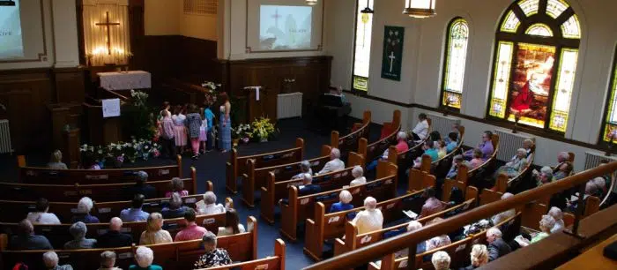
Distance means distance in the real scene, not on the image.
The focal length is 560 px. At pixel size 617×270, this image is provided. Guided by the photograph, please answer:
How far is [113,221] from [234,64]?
854 centimetres

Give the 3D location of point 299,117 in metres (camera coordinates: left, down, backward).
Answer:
(0.26, -0.48, -15.41)

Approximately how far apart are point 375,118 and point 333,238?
25.7 feet

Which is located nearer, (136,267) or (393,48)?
(136,267)

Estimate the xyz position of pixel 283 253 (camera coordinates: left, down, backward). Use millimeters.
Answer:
(248, 1171, -5492)

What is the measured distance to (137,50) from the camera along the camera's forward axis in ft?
52.5

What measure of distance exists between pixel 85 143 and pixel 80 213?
5361 mm

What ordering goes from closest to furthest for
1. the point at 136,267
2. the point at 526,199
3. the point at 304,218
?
the point at 526,199
the point at 136,267
the point at 304,218

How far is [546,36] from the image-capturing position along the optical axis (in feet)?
36.9

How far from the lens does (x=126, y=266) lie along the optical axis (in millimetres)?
5598

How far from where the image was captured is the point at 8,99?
11141 mm

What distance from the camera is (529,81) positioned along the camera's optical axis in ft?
38.4

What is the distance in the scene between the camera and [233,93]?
560 inches

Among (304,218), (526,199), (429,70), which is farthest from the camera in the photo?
(429,70)

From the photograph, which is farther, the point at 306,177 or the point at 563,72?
the point at 563,72

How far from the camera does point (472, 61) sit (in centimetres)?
1249

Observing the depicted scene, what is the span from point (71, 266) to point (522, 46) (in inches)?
386

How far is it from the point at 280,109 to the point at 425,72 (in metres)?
3.99

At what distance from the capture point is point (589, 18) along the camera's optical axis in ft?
34.3

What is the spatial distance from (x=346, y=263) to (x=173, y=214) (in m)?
5.52

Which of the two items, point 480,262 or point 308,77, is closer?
point 480,262

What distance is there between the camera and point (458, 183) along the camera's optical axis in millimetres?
7957

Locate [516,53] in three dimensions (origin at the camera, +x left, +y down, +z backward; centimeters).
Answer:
(-442, -173, -1183)
